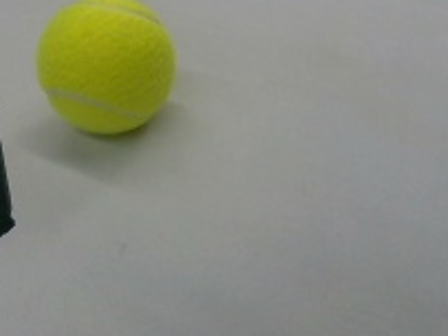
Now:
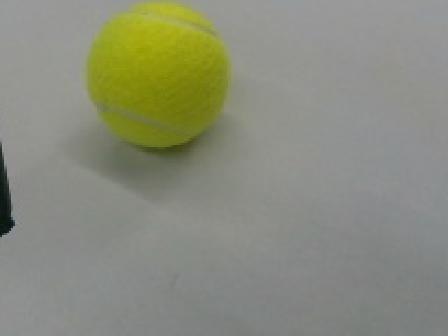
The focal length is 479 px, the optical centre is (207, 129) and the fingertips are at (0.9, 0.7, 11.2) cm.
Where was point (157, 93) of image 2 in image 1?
[102, 74]
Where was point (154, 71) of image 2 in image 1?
[98, 52]
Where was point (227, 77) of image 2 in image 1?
[171, 61]
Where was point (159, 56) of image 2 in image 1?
[102, 38]
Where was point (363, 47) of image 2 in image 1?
[310, 41]
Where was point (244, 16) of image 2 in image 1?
[197, 19]
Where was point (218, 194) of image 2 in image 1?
[167, 173]
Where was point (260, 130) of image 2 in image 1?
[208, 116]
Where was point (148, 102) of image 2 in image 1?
[93, 83]
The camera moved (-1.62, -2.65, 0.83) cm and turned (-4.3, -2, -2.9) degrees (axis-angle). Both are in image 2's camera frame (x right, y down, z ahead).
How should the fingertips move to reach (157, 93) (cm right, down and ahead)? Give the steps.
Same point in image 1: (102, 74)
Lens distortion: small
Without the rotation = (102, 74) rotated by (4.3, 2, 2.9) degrees = (122, 33)
Parallax in y = 33 - 93 = -60 px
Pixels from centre = 33 - 129 = -96 px
Depth = (focal length * move down - pixels from centre * move ahead) / parallax = (479 * (-2.65) - (-96) * 0.83) / (-60) = (-1269.35 - (-79.68)) / (-60) = -1189.67 / (-60) = 19.8 cm
Right of the camera = (x - centre x) * depth / focal length = (157 - 207) * 19.8 / 479 = -2.1 cm
Down from the camera = (y - centre y) * depth / focal length = (93 - 129) * 19.8 / 479 = -1.5 cm
Offset = (right, down, depth) - fingertips = (-2.1, -1.5, 19.8) - (0.9, 0.7, 11.2) = (-3.0, -2.2, 8.6) cm
Would the fingertips close on that exact spot? no
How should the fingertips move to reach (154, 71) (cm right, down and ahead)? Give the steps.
Same point in image 1: (98, 52)
Lens distortion: small
Without the rotation = (98, 52) rotated by (4.3, 2, 2.9) degrees = (119, 10)
Parallax in y = 10 - 71 = -61 px
Pixels from centre = 10 - 129 = -119 px
Depth = (focal length * move down - pixels from centre * move ahead) / parallax = (479 * (-2.65) - (-119) * 0.83) / (-61) = (-1269.35 - (-98.77)) / (-61) = -1170.58 / (-61) = 19.2 cm
Right of the camera = (x - centre x) * depth / focal length = (154 - 207) * 19.2 / 479 = -2.1 cm
Down from the camera = (y - centre y) * depth / focal length = (71 - 129) * 19.2 / 479 = -2.3 cm
Offset = (right, down, depth) - fingertips = (-2.1, -2.3, 19.2) - (0.9, 0.7, 11.2) = (-3.0, -3.0, 8.0) cm
Would the fingertips close on that exact spot? no
